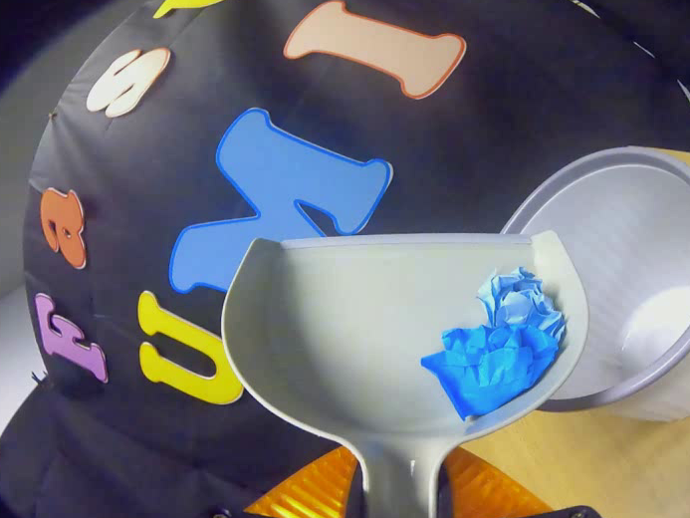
1. From this vantage point, how far off is the point at (589, 243)?
25.7 cm
2. Tell me which of the point at (203, 191) and the point at (360, 414) sits nearer to the lens.
the point at (360, 414)
3. How far from the point at (360, 414) is the point at (416, 253)?
10.4 cm
4. Estimate depth: the point at (555, 127).
47.1 cm
